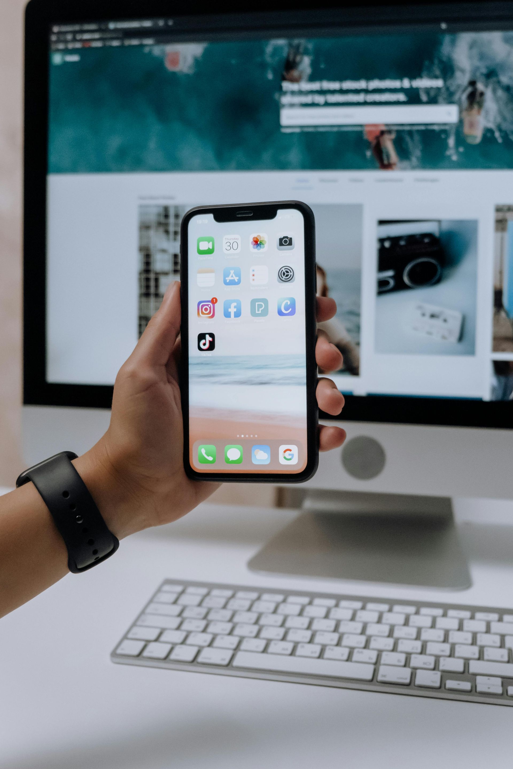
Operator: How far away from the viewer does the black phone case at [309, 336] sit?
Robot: Its depth is about 52.4 centimetres.
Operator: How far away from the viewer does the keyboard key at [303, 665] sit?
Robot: Its depth is about 49.3 centimetres.
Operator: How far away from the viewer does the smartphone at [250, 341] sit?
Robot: Its depth is about 53.8 centimetres.
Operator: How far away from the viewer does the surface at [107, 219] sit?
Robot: Its depth is about 71.0 centimetres.
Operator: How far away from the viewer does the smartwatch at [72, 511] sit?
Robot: Its depth is about 50.4 centimetres.
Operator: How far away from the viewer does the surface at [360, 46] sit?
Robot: Its depth is about 66.0 centimetres.
